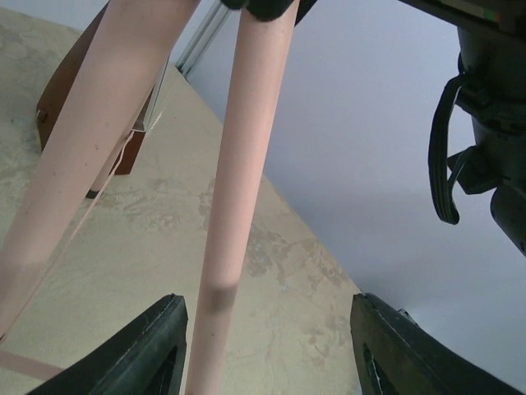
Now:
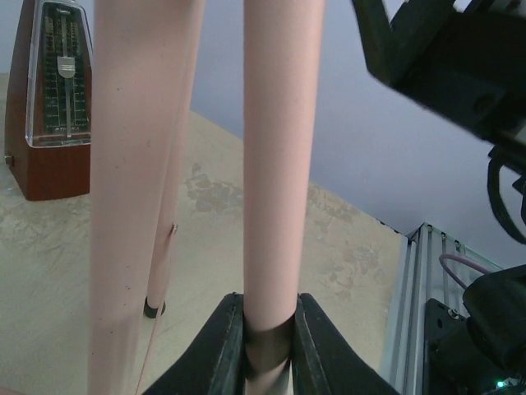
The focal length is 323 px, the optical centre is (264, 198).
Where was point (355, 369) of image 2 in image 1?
on the gripper
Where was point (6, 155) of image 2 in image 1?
[39, 109]
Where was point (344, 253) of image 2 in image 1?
[327, 317]
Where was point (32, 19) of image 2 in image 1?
out of view
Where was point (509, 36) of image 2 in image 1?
moved
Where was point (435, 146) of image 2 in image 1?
[438, 242]
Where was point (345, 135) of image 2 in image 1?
[358, 201]
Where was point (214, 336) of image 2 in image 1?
on the gripper
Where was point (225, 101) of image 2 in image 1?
hidden
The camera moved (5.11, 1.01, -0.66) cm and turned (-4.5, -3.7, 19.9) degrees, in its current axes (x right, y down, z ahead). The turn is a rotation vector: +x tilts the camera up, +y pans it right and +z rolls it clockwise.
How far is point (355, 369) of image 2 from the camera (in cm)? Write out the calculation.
In image 1: it moves with the camera, so can't triangulate
Depth ≈ 5.4 cm
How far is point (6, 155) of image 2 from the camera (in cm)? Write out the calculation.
In image 1: (39, 109)
Lens distortion: small
Corrected for the turn = (39, 109) rotated by (4.5, 3.7, -19.9) degrees = (45, 163)
Shift in x = 45 − 6 = 39 px
Pixels from centre = 45 − 264 = -219 px
Depth = (focal length × move right − pixels from centre × move ahead) / shift = (323 × 5.11 − (-219) × (-0.66)) / 39 = (1650.53 − 144.54) / 39 = 1505.99 / 39 = 38.6 cm
